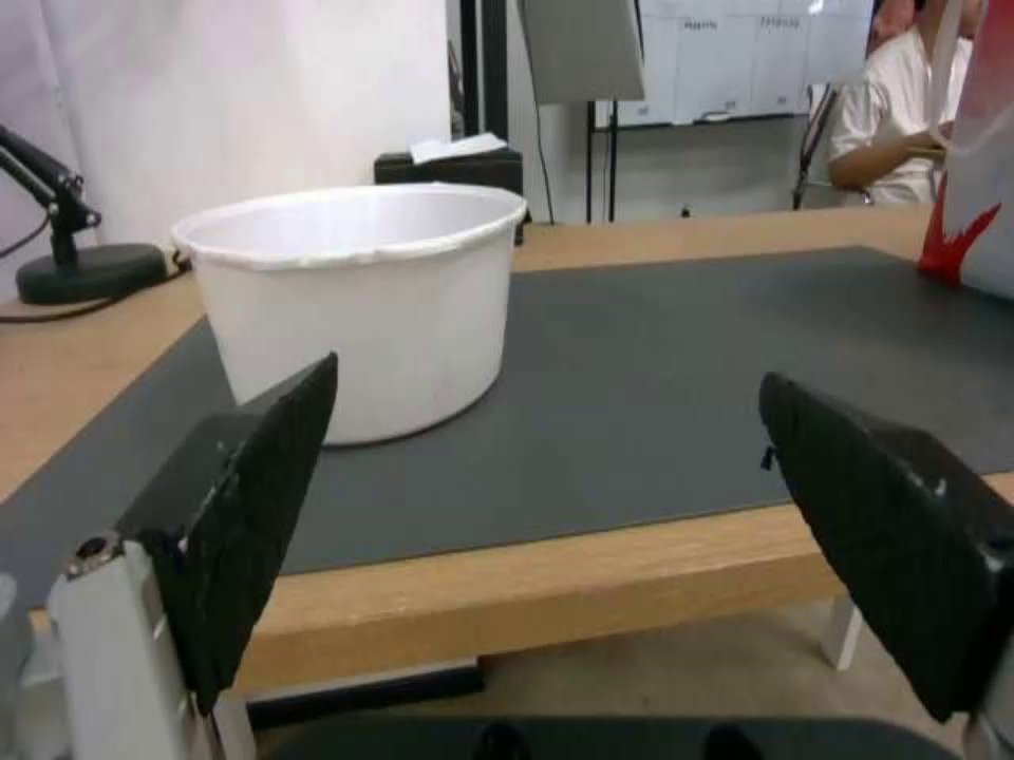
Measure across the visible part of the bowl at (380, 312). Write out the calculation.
True span ~ 18.1 cm
Opposite edges: (213, 333), (509, 296)
Span in the image = sqrt((509 - 213)**2 + (333 - 296)**2) = 298 px
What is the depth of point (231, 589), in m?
0.09
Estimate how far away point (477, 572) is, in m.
0.24
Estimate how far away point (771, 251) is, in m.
0.65
